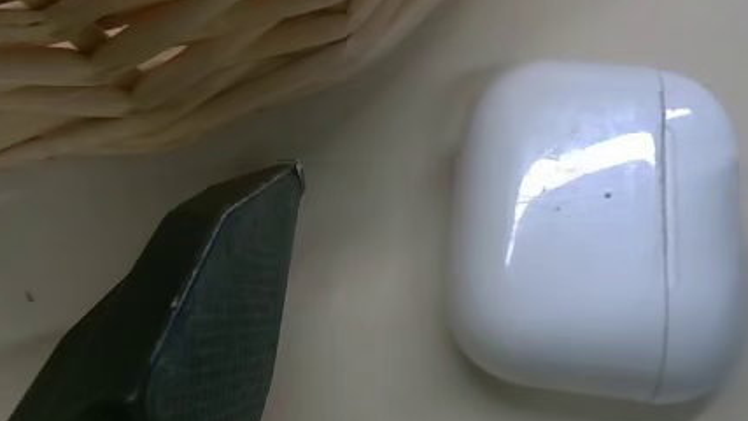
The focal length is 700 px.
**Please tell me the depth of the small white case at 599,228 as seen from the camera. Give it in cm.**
Somewhere near 10 centimetres.

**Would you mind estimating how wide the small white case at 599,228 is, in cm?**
About 4 centimetres, judging by the image.

